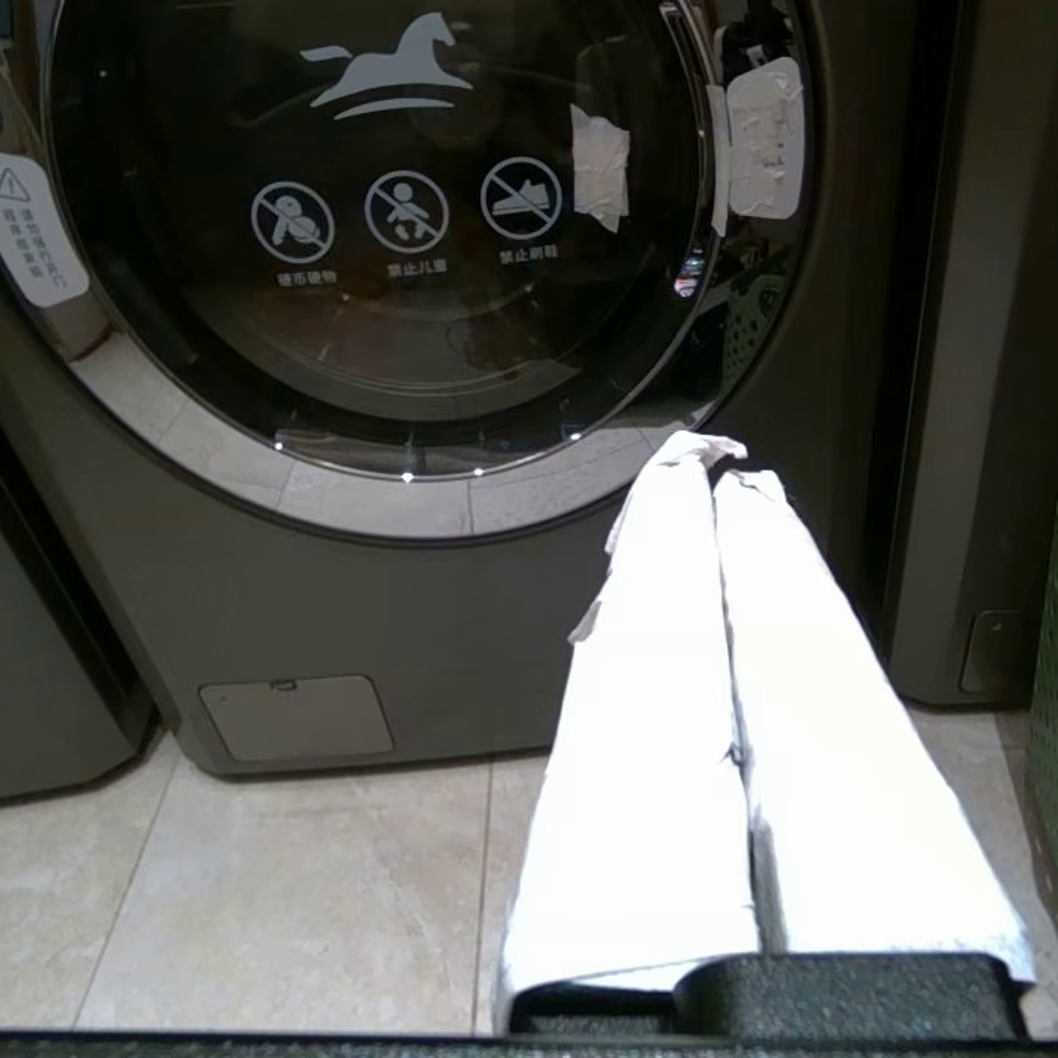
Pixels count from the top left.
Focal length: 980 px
Operator: Does the paper label at pixel (769, 115) measure less than 6.7 cm in width?
Robot: Yes
Operator: Could you check if the white label at pixel (11, 185) is to the left or right of the paper label at pixel (769, 115) in this image?
Robot: Left
